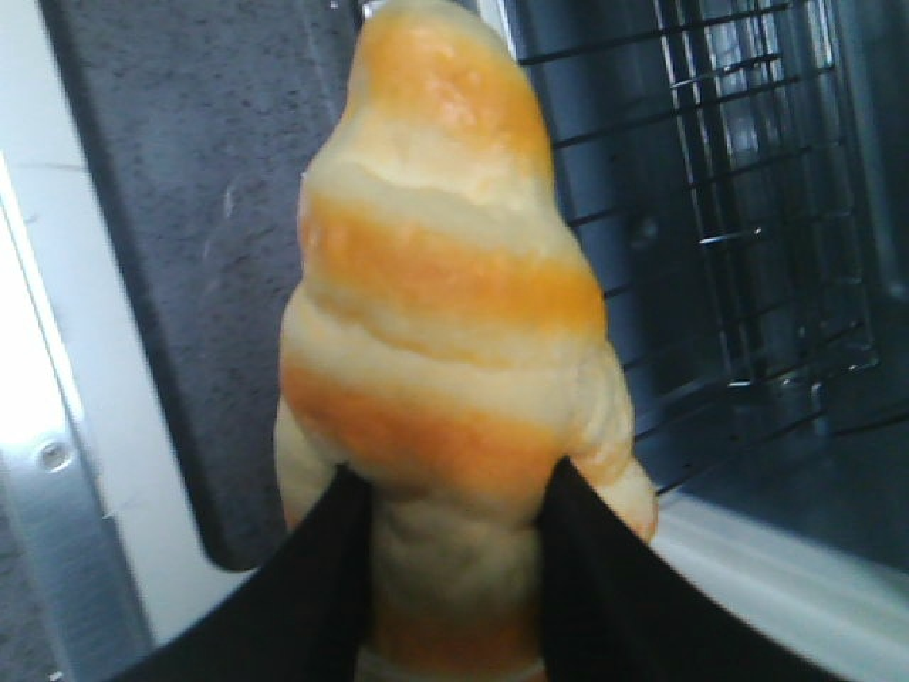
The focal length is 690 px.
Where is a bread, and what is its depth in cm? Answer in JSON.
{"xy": [449, 365], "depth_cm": 9.7}
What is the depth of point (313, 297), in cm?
10.4
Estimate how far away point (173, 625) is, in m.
0.194
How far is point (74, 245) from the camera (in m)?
0.183
